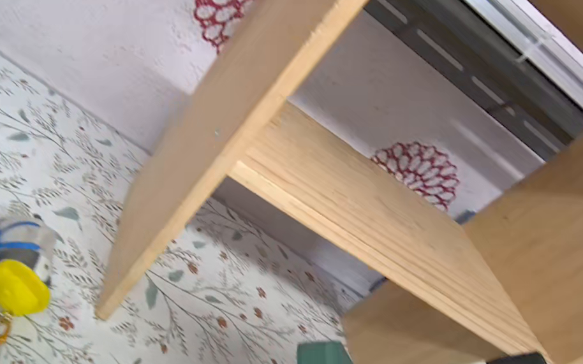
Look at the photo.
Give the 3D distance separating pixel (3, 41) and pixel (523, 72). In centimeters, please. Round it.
71
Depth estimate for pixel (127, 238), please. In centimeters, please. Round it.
43
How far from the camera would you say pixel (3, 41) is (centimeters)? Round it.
58
